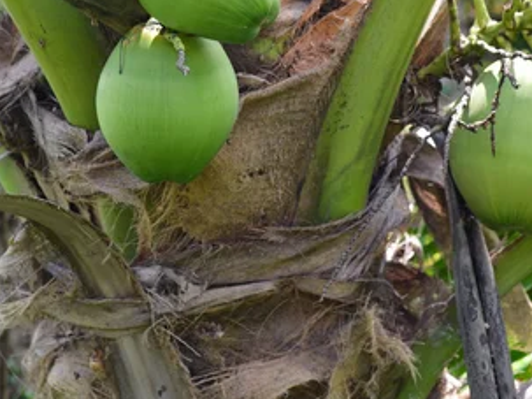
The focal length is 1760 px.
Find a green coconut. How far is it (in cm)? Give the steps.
Pixel: (165, 104)
Edges: (158, 25), (171, 181)
Apparent size = √((171 - 158)² + (181 - 25)²) = 157 px
Physical size ≈ 21.0 cm
Distance = focal length · physical size / apparent size = 1760 · 21.0 / 157 = 235.4 cm
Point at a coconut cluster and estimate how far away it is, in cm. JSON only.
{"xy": [185, 37], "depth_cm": 237.5}
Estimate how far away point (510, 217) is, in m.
2.577
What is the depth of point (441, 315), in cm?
279.5
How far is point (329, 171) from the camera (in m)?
2.713
